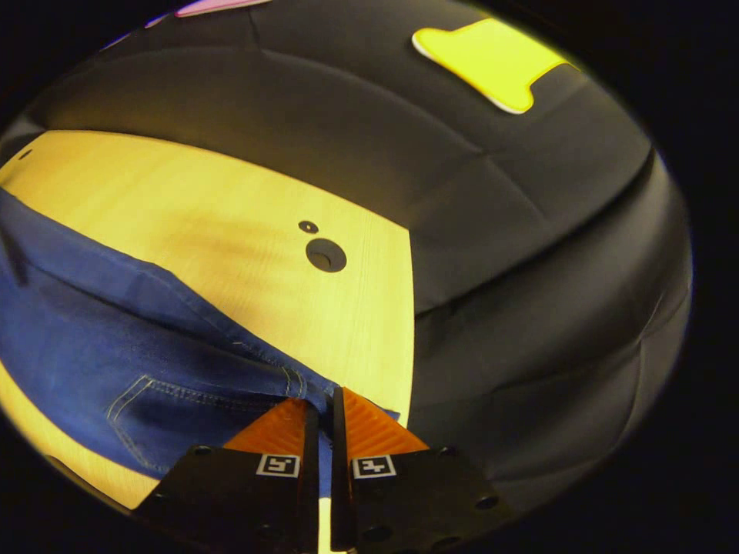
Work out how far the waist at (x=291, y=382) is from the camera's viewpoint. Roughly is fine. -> Approximately 14 cm
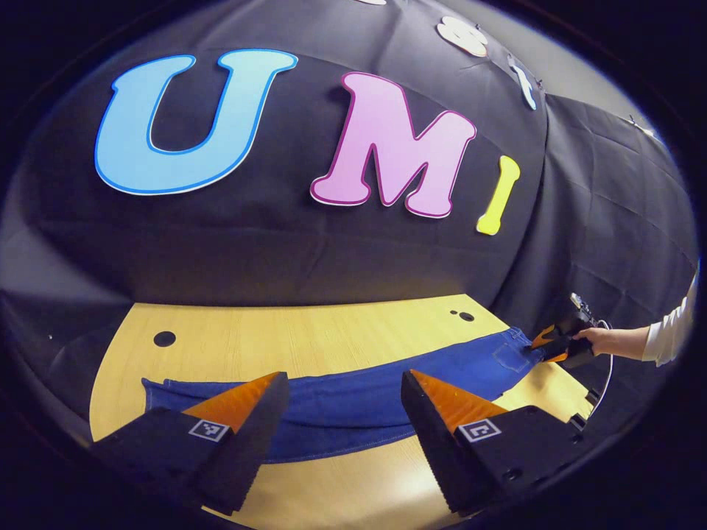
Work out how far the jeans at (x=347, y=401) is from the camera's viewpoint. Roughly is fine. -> Approximately 34 cm
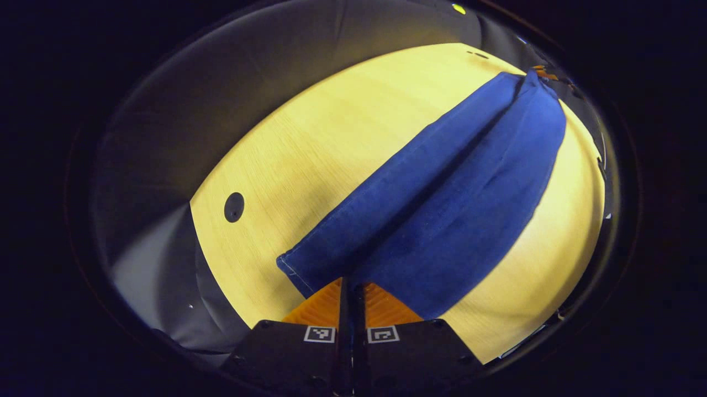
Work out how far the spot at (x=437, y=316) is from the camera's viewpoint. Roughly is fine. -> Approximately 14 cm
